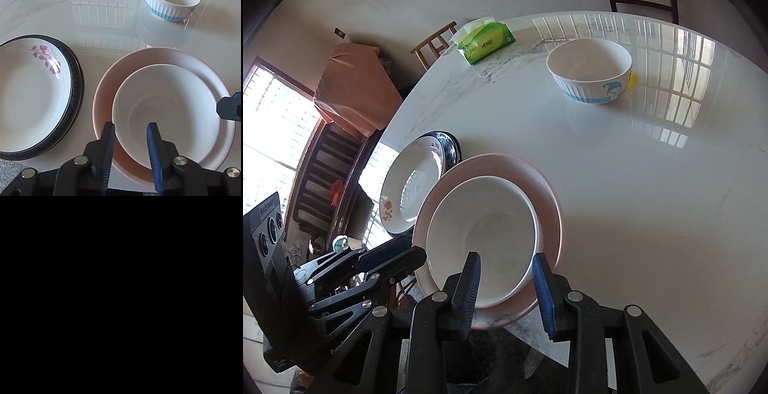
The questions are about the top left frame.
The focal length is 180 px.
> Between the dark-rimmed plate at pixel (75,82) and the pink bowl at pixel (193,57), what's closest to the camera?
the pink bowl
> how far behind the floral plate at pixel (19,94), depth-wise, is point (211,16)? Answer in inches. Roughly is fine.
5 in
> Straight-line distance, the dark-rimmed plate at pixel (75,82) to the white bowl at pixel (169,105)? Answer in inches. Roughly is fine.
5 in
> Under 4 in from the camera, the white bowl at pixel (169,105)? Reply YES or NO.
NO
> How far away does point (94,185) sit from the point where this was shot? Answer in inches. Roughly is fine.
3 in
